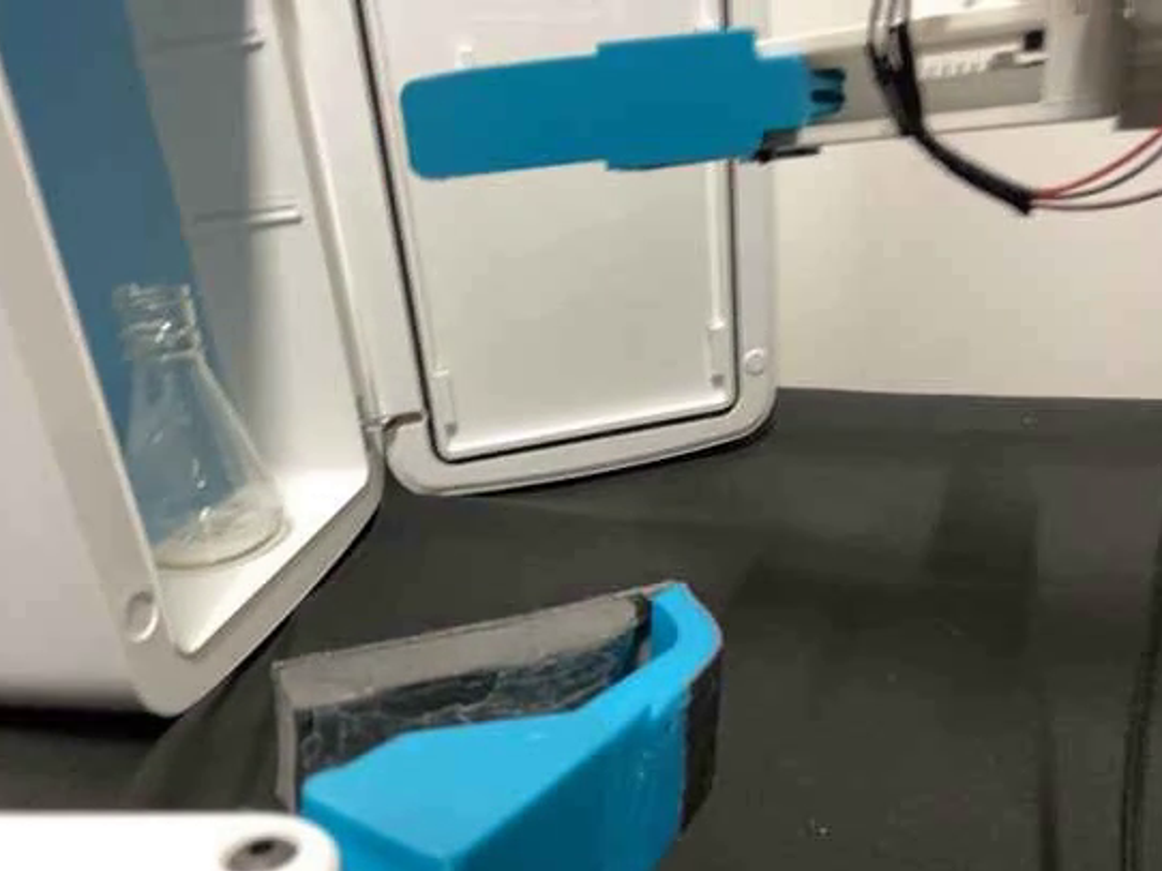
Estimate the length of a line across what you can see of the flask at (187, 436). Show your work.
Physical span: about 14.5 cm
Opposite edges: (139, 284), (226, 560)
Span in pixels = sqrt((226 - 139)^2 + (560 - 284)^2) = 289 px
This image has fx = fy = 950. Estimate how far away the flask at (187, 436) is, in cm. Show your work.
Distance from the camera = focal length * physical span / span in pixels = 950 * 14.5 / 289 = 47.7 cm
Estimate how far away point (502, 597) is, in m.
0.492
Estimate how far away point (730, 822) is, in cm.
32.7
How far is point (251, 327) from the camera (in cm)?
57.1
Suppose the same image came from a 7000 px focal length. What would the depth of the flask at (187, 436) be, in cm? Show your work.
Distance from the camera = focal length * physical span / span in pixels = 7000 * 14.5 / 289 = 351.2 cm
